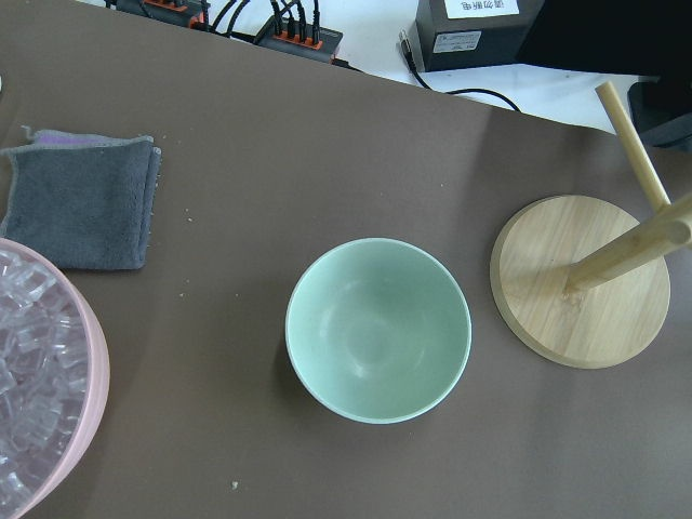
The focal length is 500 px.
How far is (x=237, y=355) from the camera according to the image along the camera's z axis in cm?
41.1

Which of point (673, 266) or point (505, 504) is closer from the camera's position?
point (505, 504)

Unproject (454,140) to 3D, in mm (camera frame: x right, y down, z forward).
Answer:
(101, -110, 468)

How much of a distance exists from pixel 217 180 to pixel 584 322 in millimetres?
339

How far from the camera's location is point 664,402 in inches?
15.91

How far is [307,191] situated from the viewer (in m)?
0.453

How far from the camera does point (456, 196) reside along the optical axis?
0.453 metres

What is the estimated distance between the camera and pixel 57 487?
1.248ft

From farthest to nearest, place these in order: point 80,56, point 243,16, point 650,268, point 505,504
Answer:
point 243,16 → point 80,56 → point 650,268 → point 505,504

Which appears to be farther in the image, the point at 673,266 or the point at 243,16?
the point at 243,16

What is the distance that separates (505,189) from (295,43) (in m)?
0.306

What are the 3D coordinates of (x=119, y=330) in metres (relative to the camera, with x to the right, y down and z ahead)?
(-0.189, 0.060, 0.415)

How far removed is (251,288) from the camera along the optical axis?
16.81 inches

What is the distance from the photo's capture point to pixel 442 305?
38.1 centimetres

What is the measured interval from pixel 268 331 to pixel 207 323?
0.171 feet

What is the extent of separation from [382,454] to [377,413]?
60 mm

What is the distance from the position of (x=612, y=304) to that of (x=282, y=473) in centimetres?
29.9

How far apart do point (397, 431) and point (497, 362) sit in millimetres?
100

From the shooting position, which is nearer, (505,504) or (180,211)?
(505,504)

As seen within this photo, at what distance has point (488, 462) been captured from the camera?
0.390 m

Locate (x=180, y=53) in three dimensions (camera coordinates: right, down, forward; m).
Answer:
(-0.164, -0.201, 0.491)

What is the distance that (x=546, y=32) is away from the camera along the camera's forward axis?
0.419 m

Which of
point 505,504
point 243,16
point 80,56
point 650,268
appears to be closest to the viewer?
point 505,504
